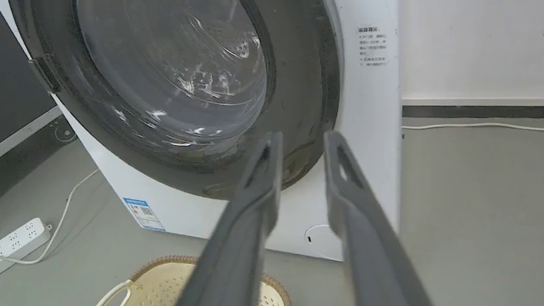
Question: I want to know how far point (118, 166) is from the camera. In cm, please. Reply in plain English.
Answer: From the look of it, point (118, 166) is 67.5 cm from the camera.

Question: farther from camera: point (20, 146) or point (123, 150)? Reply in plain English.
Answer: Checking point (20, 146) against point (123, 150), the farther from the camera turns out to be point (20, 146).

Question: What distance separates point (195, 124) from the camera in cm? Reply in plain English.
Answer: The depth of point (195, 124) is 55.8 cm.

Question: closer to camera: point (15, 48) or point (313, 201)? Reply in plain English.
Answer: Of point (15, 48) and point (313, 201), the lower depth value goes to point (313, 201).

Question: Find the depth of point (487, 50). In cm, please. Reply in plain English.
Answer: The camera depth at point (487, 50) is 77.0 cm.

